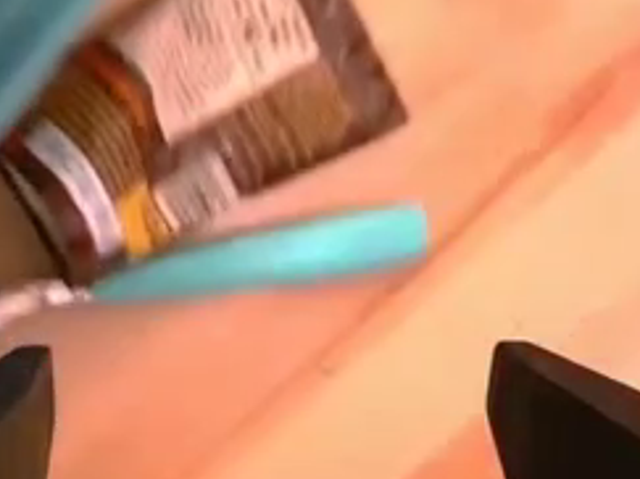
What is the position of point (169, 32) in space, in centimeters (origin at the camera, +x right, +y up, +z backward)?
(-4.4, 6.0, -24.2)

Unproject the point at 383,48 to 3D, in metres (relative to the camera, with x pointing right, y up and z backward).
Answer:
(0.019, 0.062, -0.281)

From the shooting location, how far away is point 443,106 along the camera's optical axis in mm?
291

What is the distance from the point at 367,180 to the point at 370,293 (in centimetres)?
3.8

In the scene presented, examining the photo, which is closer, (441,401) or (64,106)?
(64,106)

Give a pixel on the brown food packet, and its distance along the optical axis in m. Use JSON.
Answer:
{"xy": [204, 90], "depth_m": 0.250}

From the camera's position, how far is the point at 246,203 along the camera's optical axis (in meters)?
0.269

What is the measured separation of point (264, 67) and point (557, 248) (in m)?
0.123

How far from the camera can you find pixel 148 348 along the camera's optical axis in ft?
0.869

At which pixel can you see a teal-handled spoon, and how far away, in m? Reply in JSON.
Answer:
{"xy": [217, 253], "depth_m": 0.258}

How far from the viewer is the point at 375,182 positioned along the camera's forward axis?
28.5 centimetres

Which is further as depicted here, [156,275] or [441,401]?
[441,401]

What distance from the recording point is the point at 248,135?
258 mm

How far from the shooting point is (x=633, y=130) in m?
0.317

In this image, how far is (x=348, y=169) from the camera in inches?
11.08

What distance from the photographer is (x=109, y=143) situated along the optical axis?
0.740 feet

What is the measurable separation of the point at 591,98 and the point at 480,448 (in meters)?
0.127

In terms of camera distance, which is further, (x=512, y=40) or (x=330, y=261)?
(x=512, y=40)

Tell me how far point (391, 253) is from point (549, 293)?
0.067m
